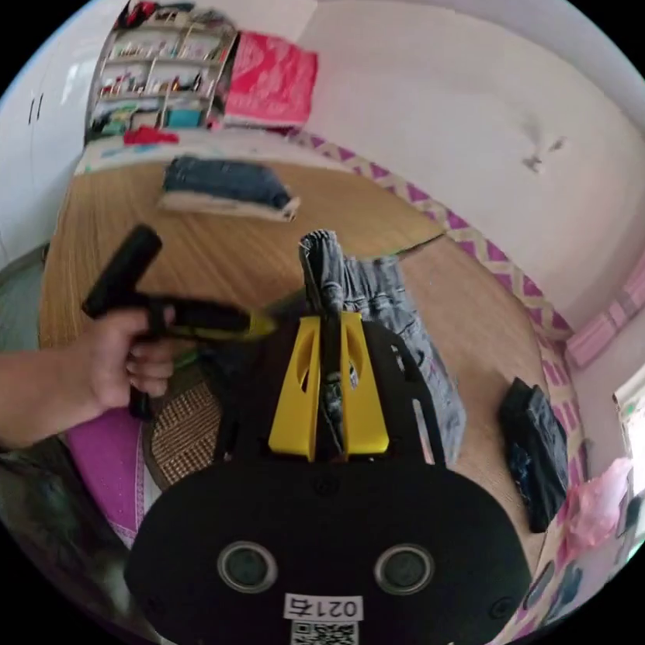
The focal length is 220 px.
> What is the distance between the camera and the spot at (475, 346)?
roughly 708 mm
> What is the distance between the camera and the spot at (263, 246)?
roughly 603 mm
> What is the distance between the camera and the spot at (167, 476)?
roughly 234 mm
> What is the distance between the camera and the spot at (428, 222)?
roughly 1627 mm
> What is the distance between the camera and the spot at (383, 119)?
roughly 1535 mm
